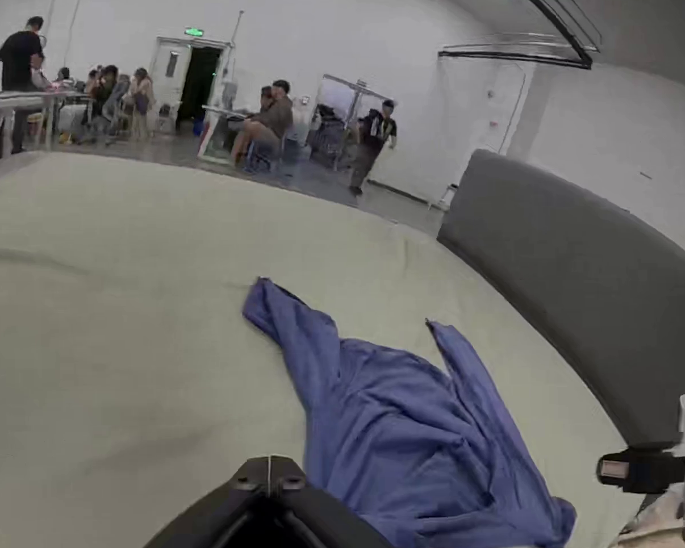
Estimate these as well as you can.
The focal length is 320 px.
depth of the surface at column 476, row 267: 1.362 m
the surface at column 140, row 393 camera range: 0.261 m
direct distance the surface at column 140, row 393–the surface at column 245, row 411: 0.111 m
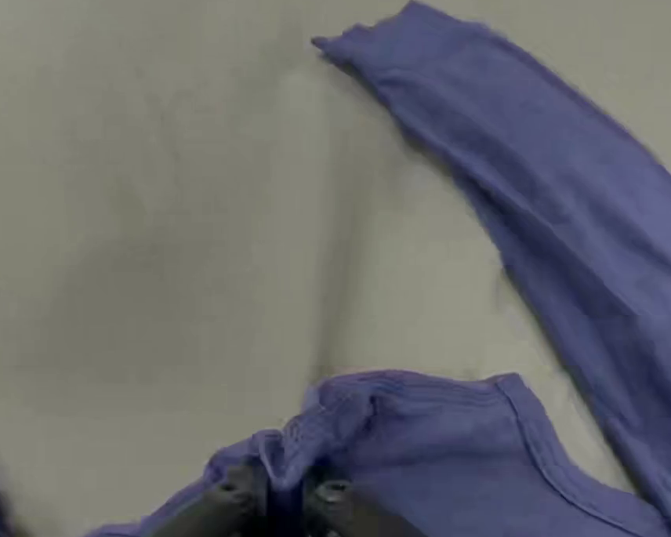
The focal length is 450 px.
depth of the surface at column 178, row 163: 0.192 m
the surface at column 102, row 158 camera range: 0.196 m
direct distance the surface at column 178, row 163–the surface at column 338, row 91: 0.087 m
